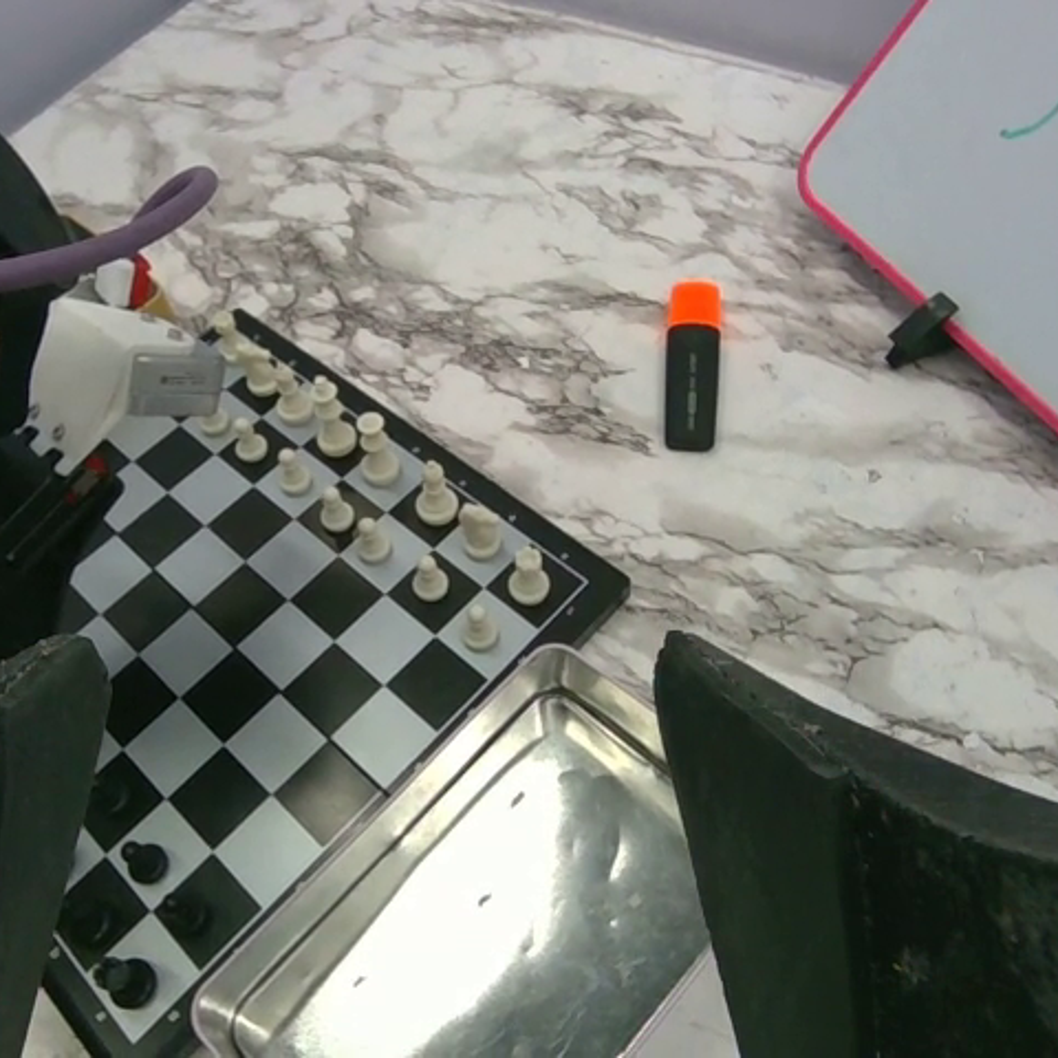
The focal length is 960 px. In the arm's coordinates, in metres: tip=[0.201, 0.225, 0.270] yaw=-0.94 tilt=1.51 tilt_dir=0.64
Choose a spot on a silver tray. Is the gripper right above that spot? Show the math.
Silver tray: at (490, 931)
Going straight down, the gripper lands at: (483, 988)
Offset right in the image ≈ 0.004 m
Offset up in the image ≈ 0.019 m
Image right, in the arm's axes = (cos(yaw), sin(yaw)) = (cos(-0.94), sin(-0.94)) = (0.590, -0.808)
Image up, in the arm's axes = (-sin(yaw), cos(yaw)) = (0.808, 0.590)
Move = offset right × image right + offset up × image up = 0.004 × (0.590, -0.808) + 0.019 × (0.808, 0.590) = (0.018, 0.008) m
Goal = tip + move = (0.201, 0.225) + (0.018, 0.008) = (0.219, 0.233) m
Length of the move = √(0.018² + 0.008²) = 0.01970 m
Lined up (within 0.02 m)? 0.01970 < 0.02, so yes
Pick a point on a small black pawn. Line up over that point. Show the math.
Small black pawn: at (120, 975)
Going straight down, the gripper lands at: (483, 988)
Offset right in the image ≈ -0.127 m
Offset up in the image ≈ 0.000 m
Image right, in the arm's axes = (cos(yaw), sin(yaw)) = (cos(-0.94), sin(-0.94)) = (0.590, -0.808)
Image up, in the arm's axes = (-sin(yaw), cos(yaw)) = (0.808, 0.590)
Move = offset right × image right + offset up × image up = -0.127 × (0.590, -0.808) + 0.000 × (0.808, 0.590) = (-0.075, 0.103) m
Goal = tip + move = (0.201, 0.225) + (-0.075, 0.103) = (0.126, 0.328) m
Length of the move = √((-0.075)² + 0.103²) = 0.127 m
Lined up before moving (within 0.02 m)? 0.127 ≥ 0.02, so no
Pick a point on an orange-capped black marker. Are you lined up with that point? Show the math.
Orange-capped black marker: at (693, 340)
Going straight down, the gripper lands at: (483, 988)
Offset right in the image ≈ 0.124 m
Offset up in the image ≈ 0.300 m
Image right, in the arm's axes = (cos(yaw), sin(yaw)) = (cos(-0.94), sin(-0.94)) = (0.590, -0.808)
Image up, in the arm's axes = (-sin(yaw), cos(yaw)) = (0.808, 0.590)
Move = offset right × image right + offset up × image up = 0.124 × (0.590, -0.808) + 0.300 × (0.808, 0.590) = (0.316, 0.077) m
Goal = tip + move = (0.201, 0.225) + (0.316, 0.077) = (0.517, 0.302) m
Length of the move = √(0.316² + 0.077²) = 0.325 m
Lined up (within 0.02 m)? 0.325 ≥ 0.02, so no
